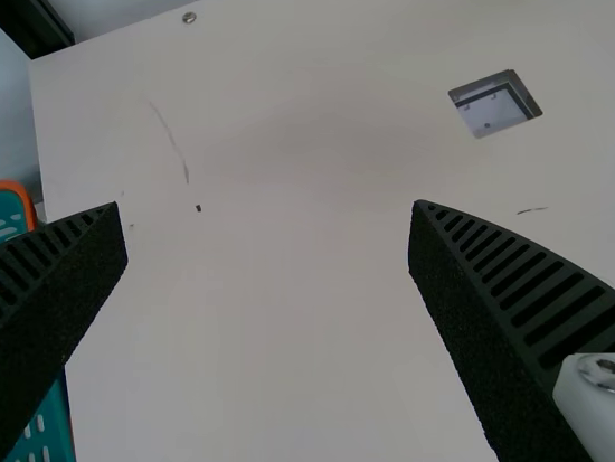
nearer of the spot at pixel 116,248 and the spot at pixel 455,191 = the spot at pixel 116,248
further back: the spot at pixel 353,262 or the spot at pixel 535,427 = the spot at pixel 353,262
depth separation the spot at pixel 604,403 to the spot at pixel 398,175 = 28.5 cm
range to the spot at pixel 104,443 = 30.2 cm
